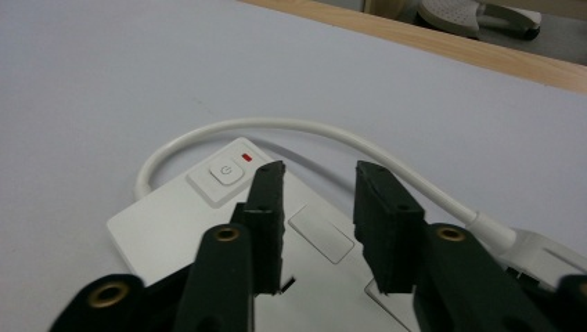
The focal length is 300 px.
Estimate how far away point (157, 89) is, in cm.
25.2
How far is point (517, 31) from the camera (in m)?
1.55
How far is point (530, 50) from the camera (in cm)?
143.9
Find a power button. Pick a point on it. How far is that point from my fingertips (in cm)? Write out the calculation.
Where the fingertips would meet: at (316, 183), depth: about 11.2 cm
Power button: at (227, 172), depth: about 15.6 cm
Forward = object depth - fingertip depth = 15.6 - 11.2 = 4.4 cm
Right of the fingertips: about -4.3 cm
Down from the fingertips: about -0.3 cm
Total distance = sqrt(forward^2 + right^2 + down^2) = sqrt(4.4^2 + (-4.3)^2 + (-0.3)^2) = 6.2 cm
